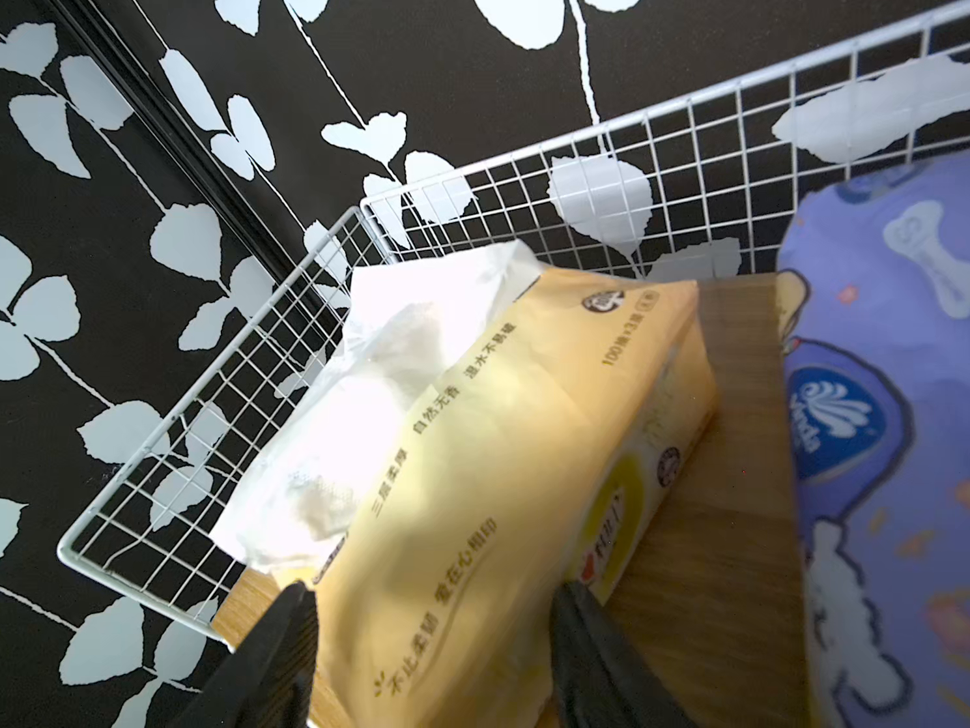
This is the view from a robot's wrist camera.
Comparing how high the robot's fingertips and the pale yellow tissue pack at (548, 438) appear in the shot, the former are lower.
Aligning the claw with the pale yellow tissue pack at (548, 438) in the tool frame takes 27 millimeters right and 26 millimeters up.
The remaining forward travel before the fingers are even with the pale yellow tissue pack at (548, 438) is 18 millimeters.
